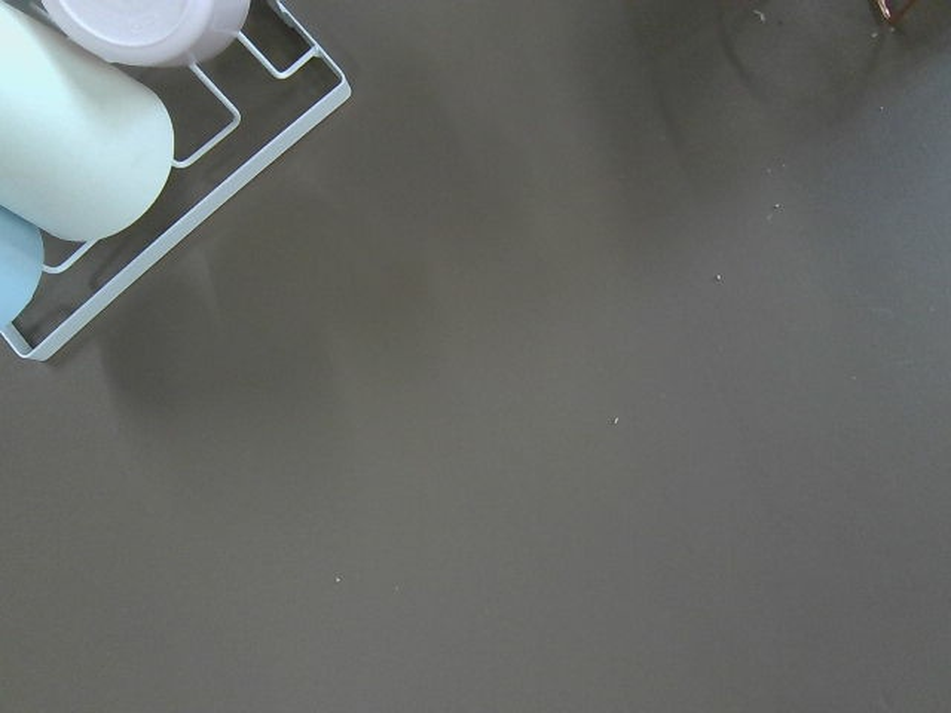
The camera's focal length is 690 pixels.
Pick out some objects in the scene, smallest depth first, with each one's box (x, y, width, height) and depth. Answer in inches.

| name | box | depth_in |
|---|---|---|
| white cup | [0, 1, 174, 240] | 10.4 |
| light blue cup | [0, 208, 43, 117] | 11.3 |

